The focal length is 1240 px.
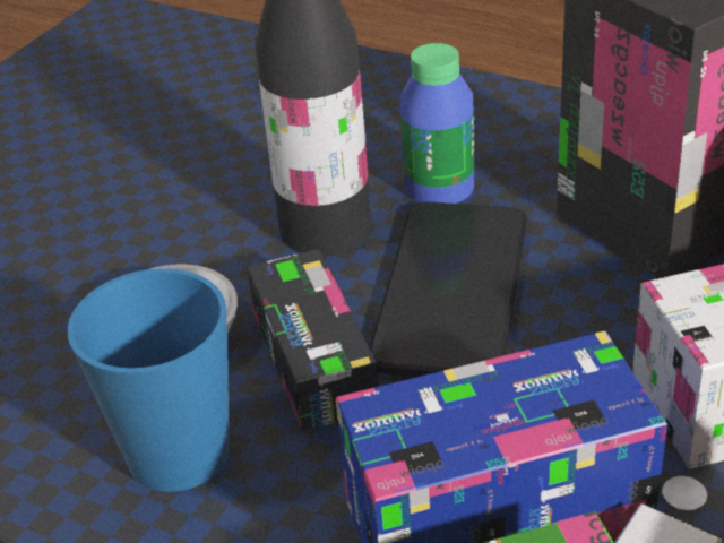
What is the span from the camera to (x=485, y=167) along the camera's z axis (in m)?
0.856

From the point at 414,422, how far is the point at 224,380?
0.361 ft

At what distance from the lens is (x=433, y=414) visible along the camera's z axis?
56.7 cm

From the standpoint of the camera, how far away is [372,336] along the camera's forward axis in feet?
2.354

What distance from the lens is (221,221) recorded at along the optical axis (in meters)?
0.828

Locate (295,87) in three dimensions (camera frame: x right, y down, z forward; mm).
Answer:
(-38, -106, 715)

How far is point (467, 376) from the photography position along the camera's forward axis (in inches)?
23.04

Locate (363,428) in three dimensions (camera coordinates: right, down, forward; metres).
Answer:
(0.001, 0.071, 0.564)

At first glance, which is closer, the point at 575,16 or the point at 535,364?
the point at 535,364

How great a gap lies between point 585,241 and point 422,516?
0.965 feet

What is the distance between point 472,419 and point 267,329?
7.07 inches

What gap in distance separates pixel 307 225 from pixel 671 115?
0.766 feet

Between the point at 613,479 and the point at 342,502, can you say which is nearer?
the point at 613,479

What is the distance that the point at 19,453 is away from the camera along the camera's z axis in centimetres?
67.4

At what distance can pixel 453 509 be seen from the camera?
548mm

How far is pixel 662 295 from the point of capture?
0.630 meters
